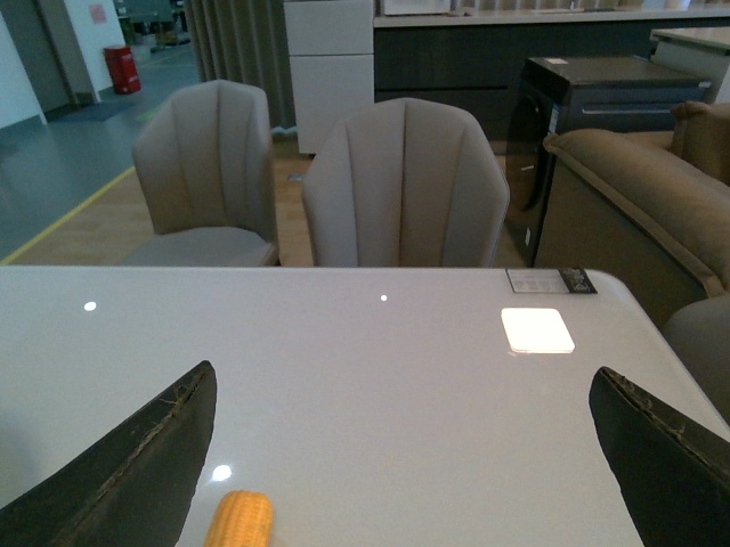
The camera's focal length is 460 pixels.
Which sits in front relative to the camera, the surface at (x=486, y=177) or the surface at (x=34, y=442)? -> the surface at (x=34, y=442)
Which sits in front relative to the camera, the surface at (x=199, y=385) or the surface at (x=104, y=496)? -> the surface at (x=104, y=496)
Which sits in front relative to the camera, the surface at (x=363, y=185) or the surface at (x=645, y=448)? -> the surface at (x=645, y=448)
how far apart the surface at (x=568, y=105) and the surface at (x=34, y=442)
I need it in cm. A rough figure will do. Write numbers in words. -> one hundred eighty centimetres
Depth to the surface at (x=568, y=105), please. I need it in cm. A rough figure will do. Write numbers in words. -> one hundred sixty-six centimetres
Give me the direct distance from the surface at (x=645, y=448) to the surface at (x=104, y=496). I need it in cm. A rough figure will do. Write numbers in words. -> nine centimetres
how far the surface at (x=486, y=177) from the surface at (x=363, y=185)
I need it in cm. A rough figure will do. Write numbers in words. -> twenty-seven centimetres
